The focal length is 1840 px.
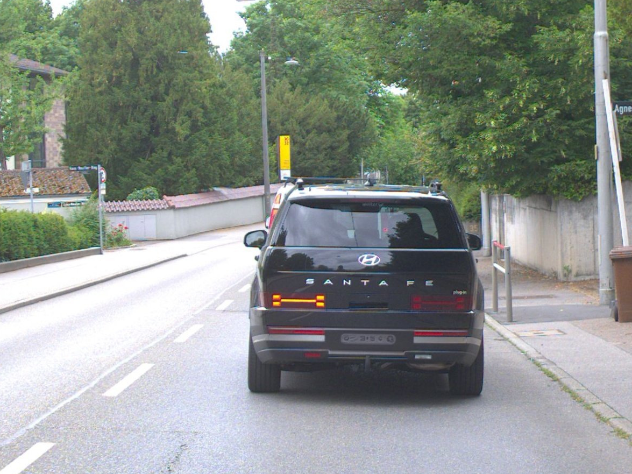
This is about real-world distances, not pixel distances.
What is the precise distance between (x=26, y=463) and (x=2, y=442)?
99 centimetres

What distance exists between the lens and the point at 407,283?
45.1 feet

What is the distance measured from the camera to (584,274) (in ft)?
108

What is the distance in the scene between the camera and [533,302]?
2814cm

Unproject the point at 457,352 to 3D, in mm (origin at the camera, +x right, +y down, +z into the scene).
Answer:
(1061, 858, 13834)

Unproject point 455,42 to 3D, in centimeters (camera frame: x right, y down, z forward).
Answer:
(251, -347, 3315)

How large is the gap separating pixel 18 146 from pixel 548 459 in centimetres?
6950

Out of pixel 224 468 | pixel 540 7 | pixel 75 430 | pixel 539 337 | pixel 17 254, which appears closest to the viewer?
pixel 224 468

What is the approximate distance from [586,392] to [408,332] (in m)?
2.41

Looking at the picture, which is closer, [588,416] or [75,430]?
[75,430]

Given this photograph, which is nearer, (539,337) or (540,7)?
(539,337)

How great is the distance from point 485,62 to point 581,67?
1727 mm

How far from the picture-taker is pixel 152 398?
14.7 metres

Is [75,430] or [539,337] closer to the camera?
[75,430]

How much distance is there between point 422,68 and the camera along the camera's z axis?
36.5 m

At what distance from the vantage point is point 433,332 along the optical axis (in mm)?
13724

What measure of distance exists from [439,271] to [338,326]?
0.85 m

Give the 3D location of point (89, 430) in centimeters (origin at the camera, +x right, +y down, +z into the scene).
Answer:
(-154, 130, 1252)

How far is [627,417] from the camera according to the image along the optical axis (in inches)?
539

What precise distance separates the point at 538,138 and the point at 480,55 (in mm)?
1798

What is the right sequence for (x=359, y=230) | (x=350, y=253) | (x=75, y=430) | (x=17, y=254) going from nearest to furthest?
(x=75, y=430)
(x=350, y=253)
(x=359, y=230)
(x=17, y=254)

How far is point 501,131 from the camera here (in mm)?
32329

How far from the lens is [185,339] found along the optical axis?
69.2 feet
